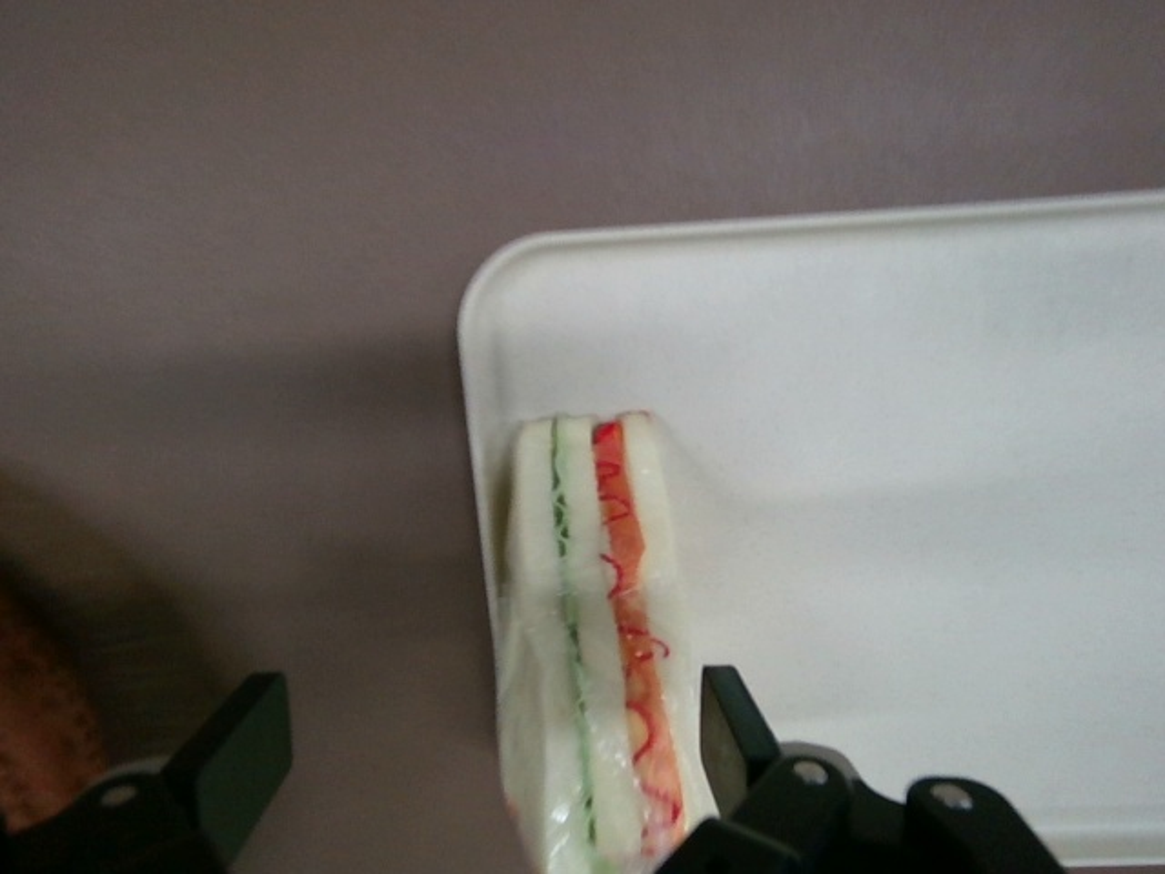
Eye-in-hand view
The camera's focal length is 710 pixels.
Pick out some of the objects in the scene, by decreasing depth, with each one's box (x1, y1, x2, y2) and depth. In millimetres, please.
1. white tray: [459, 193, 1165, 863], 263 mm
2. brown round object: [0, 590, 107, 832], 251 mm
3. wrapped sandwich: [499, 413, 715, 874], 214 mm

